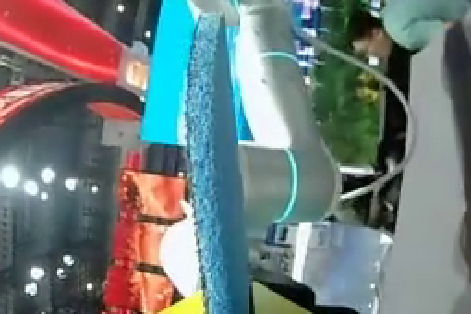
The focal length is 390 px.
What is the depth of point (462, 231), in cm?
56.0
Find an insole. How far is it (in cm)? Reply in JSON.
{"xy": [211, 181], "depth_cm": 8.1}
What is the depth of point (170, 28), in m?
2.335
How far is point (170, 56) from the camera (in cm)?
233.4
